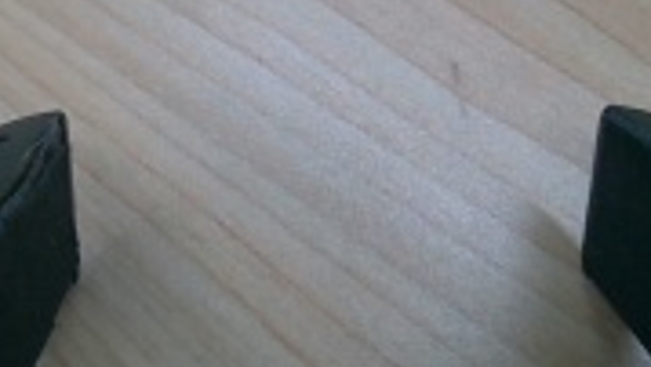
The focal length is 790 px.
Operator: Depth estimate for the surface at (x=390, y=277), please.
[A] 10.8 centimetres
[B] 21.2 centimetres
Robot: [A] 10.8 centimetres
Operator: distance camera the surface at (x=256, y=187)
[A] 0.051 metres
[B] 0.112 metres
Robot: [B] 0.112 metres
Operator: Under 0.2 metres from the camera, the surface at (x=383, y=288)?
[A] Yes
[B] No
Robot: [A] Yes
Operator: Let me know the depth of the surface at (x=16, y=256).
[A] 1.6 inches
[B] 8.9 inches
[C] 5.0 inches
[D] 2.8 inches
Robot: [D] 2.8 inches
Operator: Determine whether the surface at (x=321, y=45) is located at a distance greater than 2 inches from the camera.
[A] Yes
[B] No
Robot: [A] Yes
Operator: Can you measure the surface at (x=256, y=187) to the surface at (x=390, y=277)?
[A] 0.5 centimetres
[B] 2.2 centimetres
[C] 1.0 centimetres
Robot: [B] 2.2 centimetres
